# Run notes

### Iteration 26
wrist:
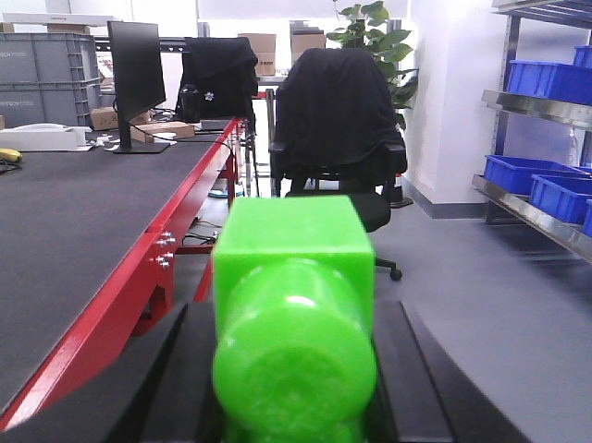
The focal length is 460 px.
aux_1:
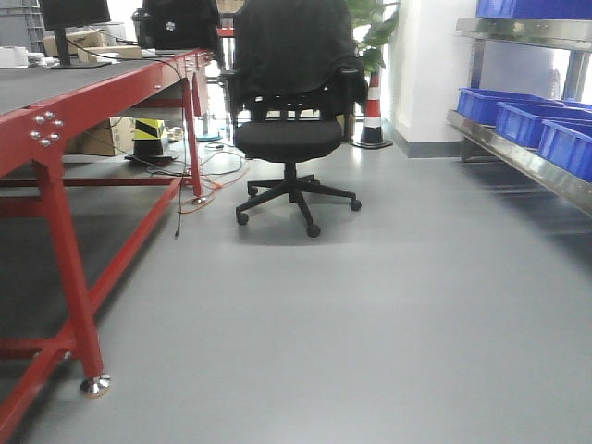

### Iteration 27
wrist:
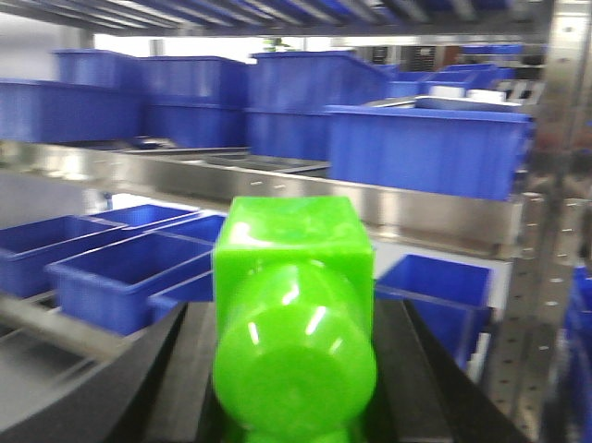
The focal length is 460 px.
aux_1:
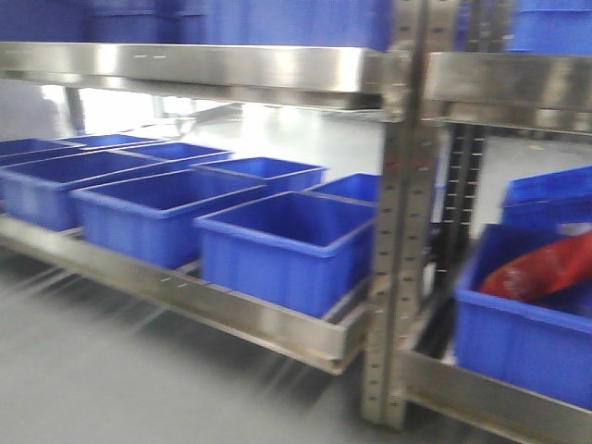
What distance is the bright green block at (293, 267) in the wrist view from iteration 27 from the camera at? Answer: 3.5 inches
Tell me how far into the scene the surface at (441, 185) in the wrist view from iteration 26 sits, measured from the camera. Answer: 122.8 inches
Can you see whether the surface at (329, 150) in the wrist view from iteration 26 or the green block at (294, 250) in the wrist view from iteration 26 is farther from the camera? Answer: the surface at (329, 150) in the wrist view from iteration 26
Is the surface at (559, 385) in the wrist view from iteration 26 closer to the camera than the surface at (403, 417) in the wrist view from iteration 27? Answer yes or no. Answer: no
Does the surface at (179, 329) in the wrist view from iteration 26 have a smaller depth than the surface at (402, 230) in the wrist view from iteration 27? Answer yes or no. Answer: yes
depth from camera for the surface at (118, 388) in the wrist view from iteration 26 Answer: 3.1 inches
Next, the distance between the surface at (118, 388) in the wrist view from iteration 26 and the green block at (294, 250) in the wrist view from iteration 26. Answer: 1.5 inches
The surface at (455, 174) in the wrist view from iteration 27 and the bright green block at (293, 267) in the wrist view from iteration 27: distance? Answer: 33.3 inches
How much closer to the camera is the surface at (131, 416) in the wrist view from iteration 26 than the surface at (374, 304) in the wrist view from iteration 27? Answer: 1.2 inches
